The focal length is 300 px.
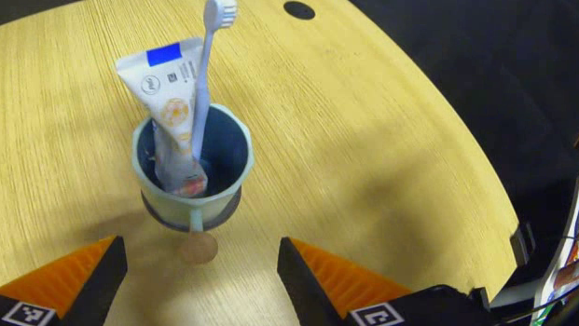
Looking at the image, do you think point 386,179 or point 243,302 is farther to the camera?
point 386,179

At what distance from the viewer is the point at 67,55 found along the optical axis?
278 millimetres

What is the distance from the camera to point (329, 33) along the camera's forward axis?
0.432 m

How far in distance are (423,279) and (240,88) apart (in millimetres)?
377

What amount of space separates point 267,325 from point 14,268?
0.271 meters

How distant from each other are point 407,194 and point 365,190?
0.071 m

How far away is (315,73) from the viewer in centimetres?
38.9

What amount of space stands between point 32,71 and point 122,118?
16.4 cm

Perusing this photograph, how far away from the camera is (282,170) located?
32.5 cm

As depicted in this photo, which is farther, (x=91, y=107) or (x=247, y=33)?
(x=247, y=33)

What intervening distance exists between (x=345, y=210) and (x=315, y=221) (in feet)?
0.132

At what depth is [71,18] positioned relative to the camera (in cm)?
29.2

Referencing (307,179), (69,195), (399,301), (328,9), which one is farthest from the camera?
(328,9)

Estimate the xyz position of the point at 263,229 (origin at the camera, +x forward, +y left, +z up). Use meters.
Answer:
(0.296, 0.023, -0.077)

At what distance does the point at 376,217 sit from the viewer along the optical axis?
34.5cm

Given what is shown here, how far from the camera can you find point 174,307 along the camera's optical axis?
0.240 m

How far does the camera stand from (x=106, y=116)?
0.278 m

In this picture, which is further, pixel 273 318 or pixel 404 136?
pixel 404 136

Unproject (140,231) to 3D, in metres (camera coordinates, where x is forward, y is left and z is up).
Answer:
(0.254, 0.138, -0.081)

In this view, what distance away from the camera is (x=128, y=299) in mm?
227

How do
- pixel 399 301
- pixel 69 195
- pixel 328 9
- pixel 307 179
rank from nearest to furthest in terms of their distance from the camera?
1. pixel 399 301
2. pixel 69 195
3. pixel 307 179
4. pixel 328 9

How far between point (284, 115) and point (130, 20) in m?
0.270

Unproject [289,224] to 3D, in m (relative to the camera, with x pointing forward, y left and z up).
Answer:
(0.306, -0.003, -0.074)
